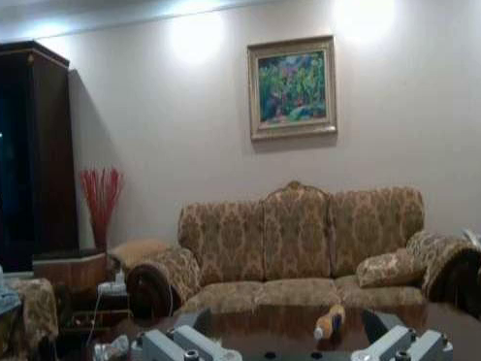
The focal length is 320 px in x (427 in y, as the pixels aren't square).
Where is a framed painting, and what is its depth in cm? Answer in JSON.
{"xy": [291, 72], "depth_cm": 287.8}
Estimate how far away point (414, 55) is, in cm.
276.5
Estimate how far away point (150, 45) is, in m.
3.036
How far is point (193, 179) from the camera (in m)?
3.007
